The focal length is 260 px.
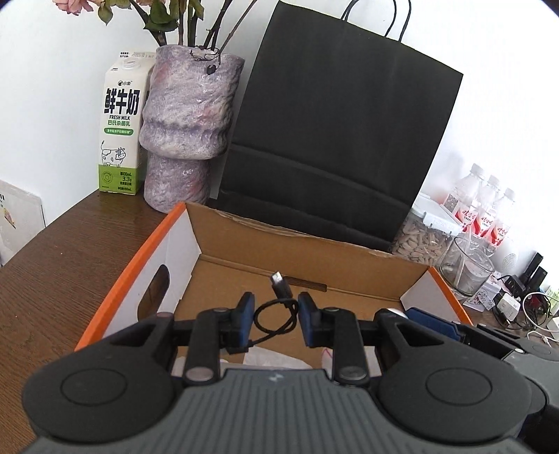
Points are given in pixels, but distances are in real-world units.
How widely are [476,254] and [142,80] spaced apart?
669mm

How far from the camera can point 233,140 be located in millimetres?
306

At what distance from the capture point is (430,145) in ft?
0.898

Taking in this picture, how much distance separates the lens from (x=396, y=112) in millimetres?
268

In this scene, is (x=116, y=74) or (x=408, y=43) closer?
(x=116, y=74)

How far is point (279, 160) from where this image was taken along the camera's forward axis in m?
0.317

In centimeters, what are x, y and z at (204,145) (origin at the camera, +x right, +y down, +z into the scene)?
(-9.3, -11.5, 31.6)

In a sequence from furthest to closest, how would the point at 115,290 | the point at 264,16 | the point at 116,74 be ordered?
the point at 264,16 → the point at 116,74 → the point at 115,290

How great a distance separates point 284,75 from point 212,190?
0.211 meters

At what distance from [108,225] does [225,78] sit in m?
0.249

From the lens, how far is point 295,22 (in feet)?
0.763

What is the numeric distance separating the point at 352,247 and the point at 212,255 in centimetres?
16.7

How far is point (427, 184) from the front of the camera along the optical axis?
0.420 m

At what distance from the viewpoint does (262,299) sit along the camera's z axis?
28.2 centimetres

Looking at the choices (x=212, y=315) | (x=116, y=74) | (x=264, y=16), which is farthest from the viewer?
(x=264, y=16)

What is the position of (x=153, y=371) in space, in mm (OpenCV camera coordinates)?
(-32, 36, 55)

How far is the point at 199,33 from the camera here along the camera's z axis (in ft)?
0.808

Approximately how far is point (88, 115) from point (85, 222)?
0.922 feet

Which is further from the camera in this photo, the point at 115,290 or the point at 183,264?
the point at 183,264

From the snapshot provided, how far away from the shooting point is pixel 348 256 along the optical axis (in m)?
0.302

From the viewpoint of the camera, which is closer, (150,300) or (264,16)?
(150,300)

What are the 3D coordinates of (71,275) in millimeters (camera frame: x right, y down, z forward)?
(-226, 45, 219)

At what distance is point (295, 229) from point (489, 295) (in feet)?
1.289
